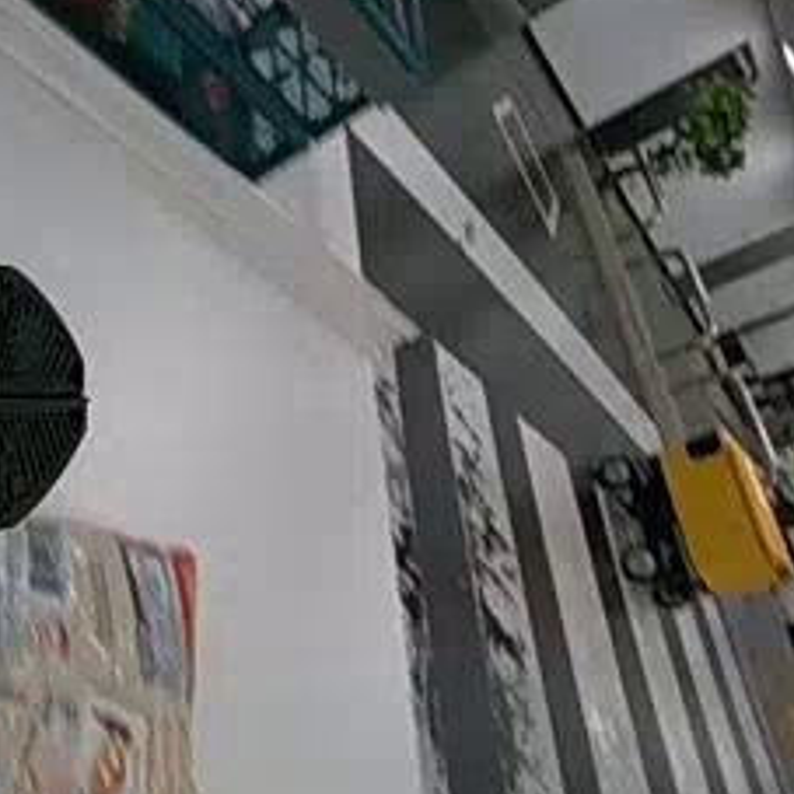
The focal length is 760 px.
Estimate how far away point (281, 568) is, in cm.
43.2
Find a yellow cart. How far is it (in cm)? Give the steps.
Location: (711, 547)
Endpoints: (672, 448), (716, 592)
Apparent size = √((716 - 672)² + (592 - 448)²) = 151 px
Real size ≈ 74.9 cm
Distance = focal length · real size / apparent size = 760 · 74.9 / 151 = 377.0 cm
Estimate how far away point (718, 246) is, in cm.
1111.8
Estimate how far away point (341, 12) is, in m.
0.439
